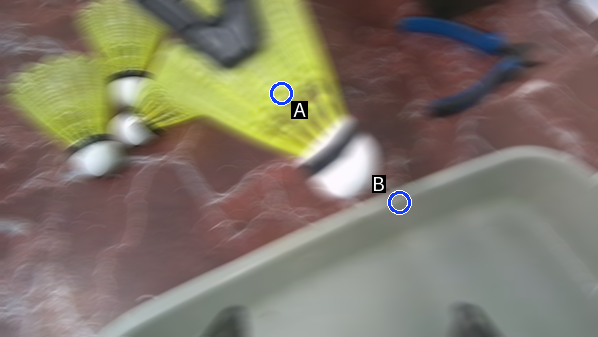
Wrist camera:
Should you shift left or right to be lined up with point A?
left
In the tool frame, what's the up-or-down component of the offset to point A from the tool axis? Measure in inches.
up: 1.5
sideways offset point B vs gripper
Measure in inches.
right: 1.2
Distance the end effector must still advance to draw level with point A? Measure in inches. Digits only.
2.2
